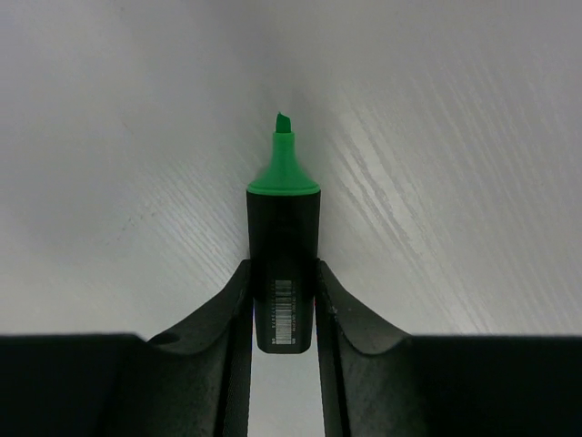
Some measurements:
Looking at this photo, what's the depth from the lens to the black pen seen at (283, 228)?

13.1 cm

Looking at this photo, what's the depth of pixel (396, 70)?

12.7 cm

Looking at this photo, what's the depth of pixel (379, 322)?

8.5 cm

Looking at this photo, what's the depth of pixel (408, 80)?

12.8 cm

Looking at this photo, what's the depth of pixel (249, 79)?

12.8 cm

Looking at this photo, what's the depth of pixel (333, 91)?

12.9 cm

